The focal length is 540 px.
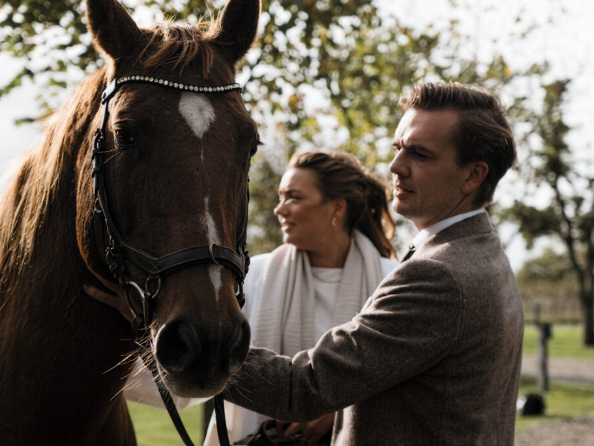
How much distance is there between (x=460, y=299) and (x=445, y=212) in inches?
22.4

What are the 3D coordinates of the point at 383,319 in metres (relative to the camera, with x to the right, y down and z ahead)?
(0.36, 0.40, 2.19)

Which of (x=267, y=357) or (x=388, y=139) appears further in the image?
(x=388, y=139)

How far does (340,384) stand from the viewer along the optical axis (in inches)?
84.2

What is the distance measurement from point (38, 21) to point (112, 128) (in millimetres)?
3246

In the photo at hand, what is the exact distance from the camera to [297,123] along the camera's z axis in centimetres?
572

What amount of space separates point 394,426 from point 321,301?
4.26 ft

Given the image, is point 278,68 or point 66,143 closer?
point 66,143

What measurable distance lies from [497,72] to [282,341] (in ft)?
26.6

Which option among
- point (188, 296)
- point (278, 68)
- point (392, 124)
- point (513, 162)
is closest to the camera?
point (188, 296)

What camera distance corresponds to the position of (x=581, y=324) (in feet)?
137

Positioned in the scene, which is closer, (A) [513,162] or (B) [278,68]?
(A) [513,162]

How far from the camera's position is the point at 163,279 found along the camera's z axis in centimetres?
174

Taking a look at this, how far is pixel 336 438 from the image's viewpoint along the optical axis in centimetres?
252

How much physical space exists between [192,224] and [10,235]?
96 centimetres

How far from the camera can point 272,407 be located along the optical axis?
86.6 inches

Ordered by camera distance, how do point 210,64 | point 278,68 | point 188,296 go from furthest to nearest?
point 278,68, point 210,64, point 188,296

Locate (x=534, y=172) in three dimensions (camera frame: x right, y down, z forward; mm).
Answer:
(8965, -1896, 20016)

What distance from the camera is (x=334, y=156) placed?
12.2 ft

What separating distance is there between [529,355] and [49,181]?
24169 mm

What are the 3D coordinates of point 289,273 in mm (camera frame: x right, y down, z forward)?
(-45, 319, 3408)

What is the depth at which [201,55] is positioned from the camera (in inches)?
82.3

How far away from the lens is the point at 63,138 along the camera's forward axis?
2167 millimetres
